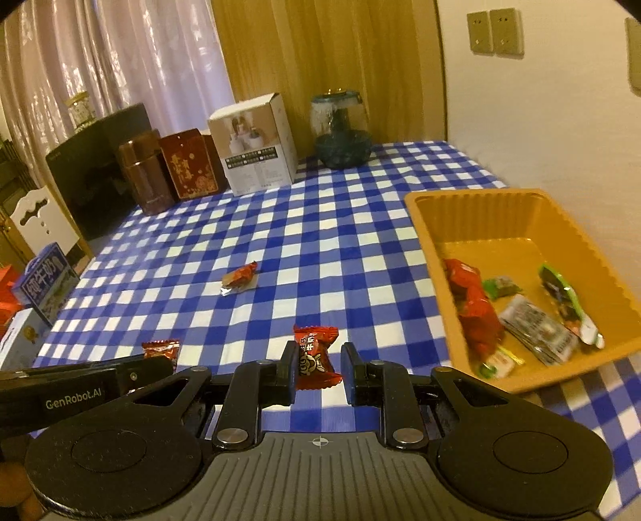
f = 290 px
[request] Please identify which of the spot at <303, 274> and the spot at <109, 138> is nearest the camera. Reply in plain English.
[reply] I'd say the spot at <303, 274>.
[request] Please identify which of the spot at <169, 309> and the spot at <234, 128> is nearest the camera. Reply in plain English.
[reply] I'd say the spot at <169, 309>.
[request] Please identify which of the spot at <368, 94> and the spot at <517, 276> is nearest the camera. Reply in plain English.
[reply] I'd say the spot at <517, 276>.
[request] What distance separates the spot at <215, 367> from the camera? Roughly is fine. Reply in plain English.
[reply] Around 29 cm.
